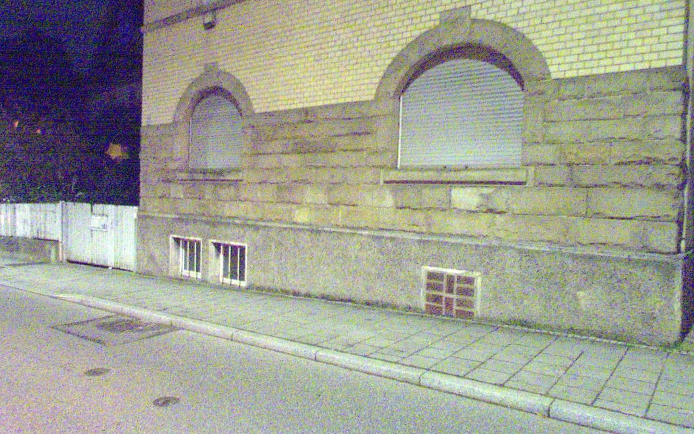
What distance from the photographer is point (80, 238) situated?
12.2 metres

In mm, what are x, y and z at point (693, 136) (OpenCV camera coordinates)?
(3379, -777, 5495)

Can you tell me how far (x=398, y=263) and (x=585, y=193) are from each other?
7.73 ft

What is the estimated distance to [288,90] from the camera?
26.6 feet

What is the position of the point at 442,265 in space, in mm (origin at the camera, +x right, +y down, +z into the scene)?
(1159, 582, 6586)

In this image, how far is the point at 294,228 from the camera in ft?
26.3

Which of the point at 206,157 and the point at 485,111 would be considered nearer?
the point at 485,111

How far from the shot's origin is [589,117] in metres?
5.71

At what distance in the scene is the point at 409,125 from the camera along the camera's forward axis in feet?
23.5

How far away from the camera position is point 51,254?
41.3 feet

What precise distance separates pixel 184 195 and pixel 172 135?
4.03 feet

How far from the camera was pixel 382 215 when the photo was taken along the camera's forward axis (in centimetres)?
715

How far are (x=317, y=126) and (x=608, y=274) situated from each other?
4185 mm

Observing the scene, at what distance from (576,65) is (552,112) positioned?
0.52 metres

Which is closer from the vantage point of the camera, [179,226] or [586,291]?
[586,291]

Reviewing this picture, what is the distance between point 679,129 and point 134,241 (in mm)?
9571

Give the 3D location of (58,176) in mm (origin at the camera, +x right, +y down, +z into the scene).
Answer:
(-8787, -1186, 14981)

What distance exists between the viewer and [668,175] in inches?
210

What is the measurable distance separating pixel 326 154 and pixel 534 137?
9.50 ft

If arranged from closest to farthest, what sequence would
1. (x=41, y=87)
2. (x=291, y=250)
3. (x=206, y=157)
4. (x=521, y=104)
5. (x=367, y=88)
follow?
(x=521, y=104)
(x=367, y=88)
(x=291, y=250)
(x=206, y=157)
(x=41, y=87)

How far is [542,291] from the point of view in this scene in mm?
5941

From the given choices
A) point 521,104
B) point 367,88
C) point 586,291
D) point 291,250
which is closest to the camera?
point 586,291

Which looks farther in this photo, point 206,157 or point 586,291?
point 206,157
